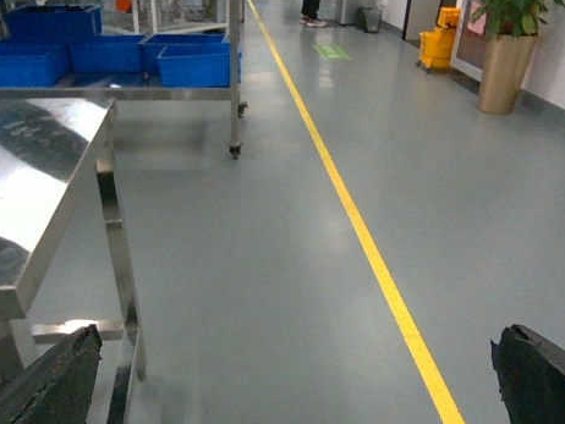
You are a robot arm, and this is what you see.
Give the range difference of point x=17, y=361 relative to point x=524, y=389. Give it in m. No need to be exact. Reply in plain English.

The depth of point x=17, y=361 exceeds that of point x=524, y=389 by 0.4 m.

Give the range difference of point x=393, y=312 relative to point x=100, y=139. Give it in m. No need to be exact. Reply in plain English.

The depth of point x=393, y=312 exceeds that of point x=100, y=139 by 0.8 m.

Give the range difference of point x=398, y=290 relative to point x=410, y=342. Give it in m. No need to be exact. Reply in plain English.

The depth of point x=398, y=290 exceeds that of point x=410, y=342 by 0.2 m.

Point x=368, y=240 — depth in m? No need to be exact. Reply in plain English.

Judging by eye, point x=368, y=240 is 2.1 m from the camera.

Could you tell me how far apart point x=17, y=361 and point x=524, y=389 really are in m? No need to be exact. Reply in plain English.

The Euclidean distance from point x=17, y=361 to point x=524, y=389 measures 0.5 m.

